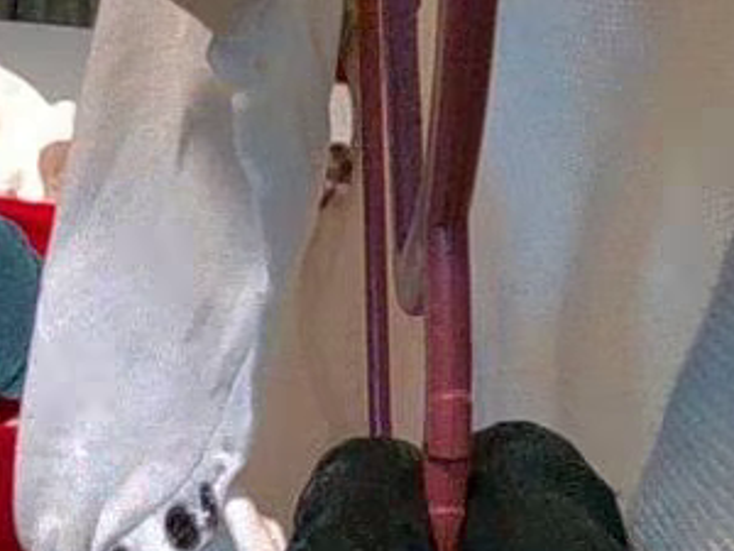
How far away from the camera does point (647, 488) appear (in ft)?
0.266

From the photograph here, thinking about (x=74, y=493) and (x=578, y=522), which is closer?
(x=578, y=522)

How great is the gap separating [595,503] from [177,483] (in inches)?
6.73

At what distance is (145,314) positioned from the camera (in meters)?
0.236

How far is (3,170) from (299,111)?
515 mm

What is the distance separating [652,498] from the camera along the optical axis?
8.0cm

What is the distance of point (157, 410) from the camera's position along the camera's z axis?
23.6cm

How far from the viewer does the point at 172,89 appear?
0.728 ft

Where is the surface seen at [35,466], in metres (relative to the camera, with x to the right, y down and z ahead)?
(-0.090, 0.052, 0.262)

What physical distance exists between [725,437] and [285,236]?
0.133 metres

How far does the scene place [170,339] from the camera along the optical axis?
0.231m

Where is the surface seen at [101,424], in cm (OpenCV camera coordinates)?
(-6.7, 3.8, 24.7)

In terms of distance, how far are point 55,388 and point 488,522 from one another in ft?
0.661

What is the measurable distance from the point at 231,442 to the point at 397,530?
150 millimetres

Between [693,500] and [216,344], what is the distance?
0.156 m

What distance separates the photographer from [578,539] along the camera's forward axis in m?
0.069

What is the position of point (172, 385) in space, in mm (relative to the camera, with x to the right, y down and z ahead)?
(-46, 26, 232)

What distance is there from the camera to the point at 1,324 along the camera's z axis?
1.238ft

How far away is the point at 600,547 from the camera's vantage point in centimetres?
6.9

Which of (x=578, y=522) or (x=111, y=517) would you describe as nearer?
(x=578, y=522)
